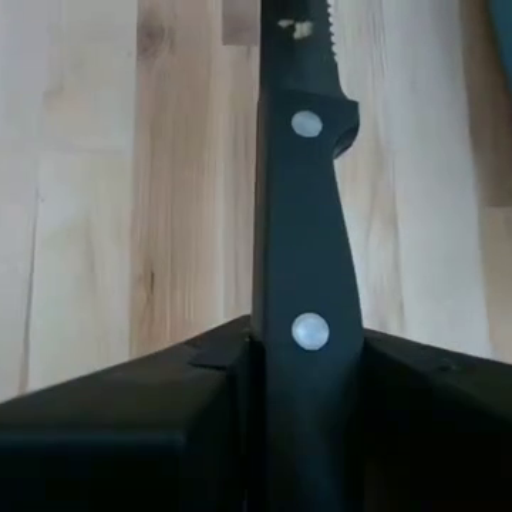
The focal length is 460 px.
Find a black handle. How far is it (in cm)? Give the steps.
Location: (303, 285)
Edges: (253, 300), (357, 300)
Size in the image = 357 - 253 = 104 px
Physical size ≈ 1.8 cm
Depth = focal length * physical size / size in the image = 460 * 1.8 / 104 = 8.0 cm
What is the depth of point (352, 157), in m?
0.236
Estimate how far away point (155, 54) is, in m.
0.233
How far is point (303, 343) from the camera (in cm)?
7.7
